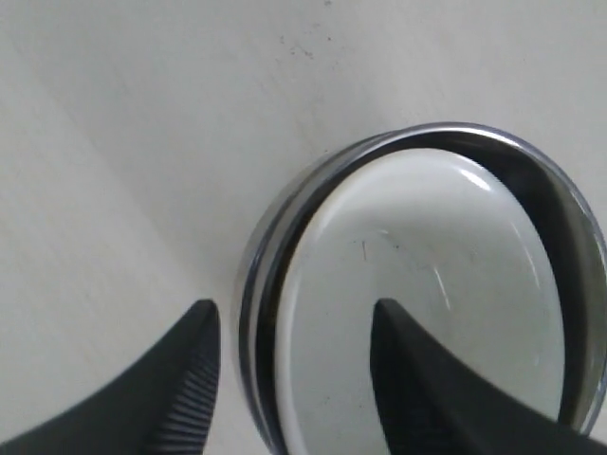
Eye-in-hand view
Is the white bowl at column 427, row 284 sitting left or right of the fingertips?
Right.
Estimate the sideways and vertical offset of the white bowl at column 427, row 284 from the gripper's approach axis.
Right: 58 millimeters, then down: 34 millimeters.
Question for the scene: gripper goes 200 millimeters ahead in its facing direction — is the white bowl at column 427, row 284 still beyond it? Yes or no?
No.
